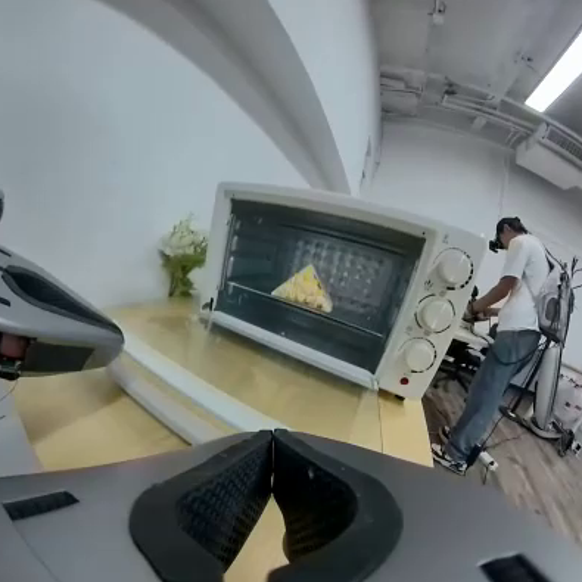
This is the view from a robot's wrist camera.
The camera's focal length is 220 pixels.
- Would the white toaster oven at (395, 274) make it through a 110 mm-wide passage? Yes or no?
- no
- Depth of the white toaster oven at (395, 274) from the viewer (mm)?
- 301 mm
